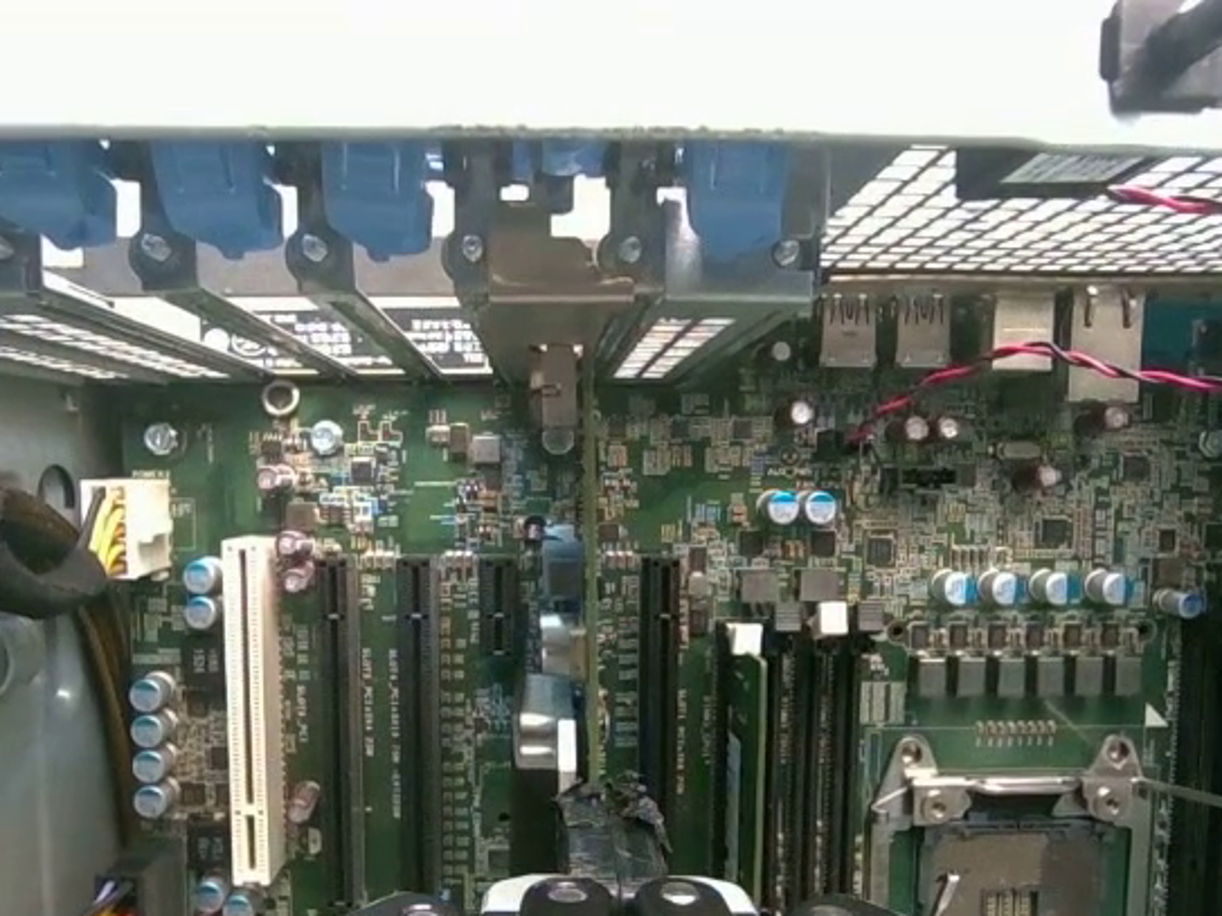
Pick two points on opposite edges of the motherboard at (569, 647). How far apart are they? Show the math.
Physical span: about 27.4 cm
Endpoints: (133, 633), (1178, 668)
Span in pixels = sqrt((1178 - 133)^2 + (668 - 633)^2) = 1046 px
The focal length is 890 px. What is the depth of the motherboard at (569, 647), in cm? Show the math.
Distance = focal length * physical span / span in pixels = 890 * 27.4 / 1046 = 23.3 cm
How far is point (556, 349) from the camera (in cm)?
15.9
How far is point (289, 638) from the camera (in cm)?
22.6
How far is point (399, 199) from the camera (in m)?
0.103
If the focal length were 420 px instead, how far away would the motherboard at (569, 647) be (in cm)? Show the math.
Distance = focal length * physical span / span in pixels = 420 * 27.4 / 1046 = 11.0 cm
